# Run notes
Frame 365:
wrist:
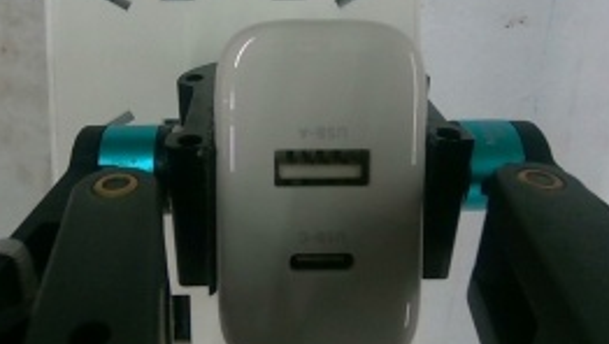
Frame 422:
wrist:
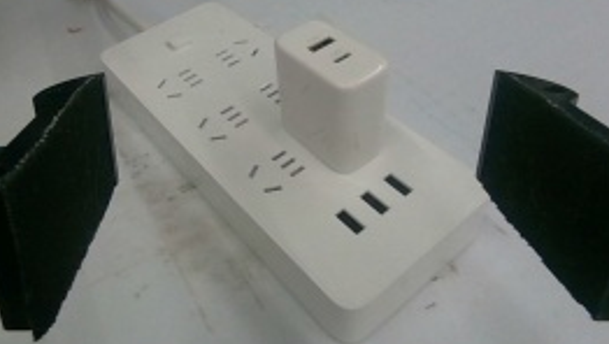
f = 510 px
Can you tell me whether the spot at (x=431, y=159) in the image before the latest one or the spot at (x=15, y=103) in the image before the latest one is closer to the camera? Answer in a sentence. Of the spot at (x=431, y=159) in the image before the latest one and the spot at (x=15, y=103) in the image before the latest one, the lower depth value goes to the spot at (x=431, y=159) in the image before the latest one.
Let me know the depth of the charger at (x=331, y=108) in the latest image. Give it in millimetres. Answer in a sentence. In camera coordinates, the charger at (x=331, y=108) in the latest image has a depth of 200 millimetres.
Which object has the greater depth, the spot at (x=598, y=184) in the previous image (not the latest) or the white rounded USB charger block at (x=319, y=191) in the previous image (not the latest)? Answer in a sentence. Out of the spot at (x=598, y=184) in the previous image (not the latest) and the white rounded USB charger block at (x=319, y=191) in the previous image (not the latest), the one further from the camera is the spot at (x=598, y=184) in the previous image (not the latest).
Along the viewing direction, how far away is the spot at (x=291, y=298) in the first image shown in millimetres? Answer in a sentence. The spot at (x=291, y=298) in the first image shown sits 77 millimetres from the camera.
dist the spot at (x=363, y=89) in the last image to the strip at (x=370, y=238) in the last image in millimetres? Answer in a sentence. The straight-line distance between the spot at (x=363, y=89) in the last image and the strip at (x=370, y=238) in the last image is 57 millimetres.
